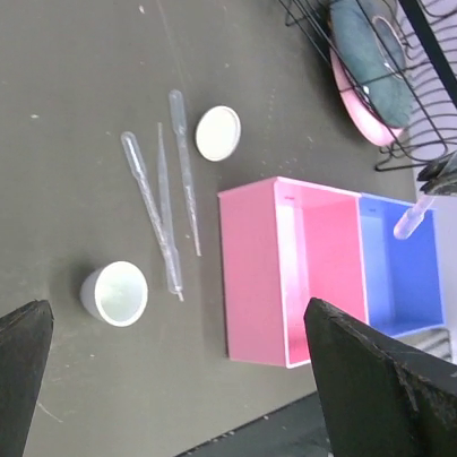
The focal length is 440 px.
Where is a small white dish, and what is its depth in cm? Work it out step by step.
Pixel: (218, 128)
Edges: (218, 106), (218, 161)
Span in the image = 161 - 106 = 55 px
Actual span ≈ 5.2 cm
Distance from the camera = focal length × actual span / span in the image = 440 × 5.2 / 55 = 41.6 cm
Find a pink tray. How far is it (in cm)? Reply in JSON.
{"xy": [292, 231], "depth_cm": 51.6}
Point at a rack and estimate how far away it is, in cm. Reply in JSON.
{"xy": [450, 24], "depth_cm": 72.9}
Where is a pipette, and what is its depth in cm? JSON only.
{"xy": [179, 117], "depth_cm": 41.7}
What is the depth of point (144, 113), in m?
0.392
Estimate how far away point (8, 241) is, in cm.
30.5
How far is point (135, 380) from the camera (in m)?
0.364
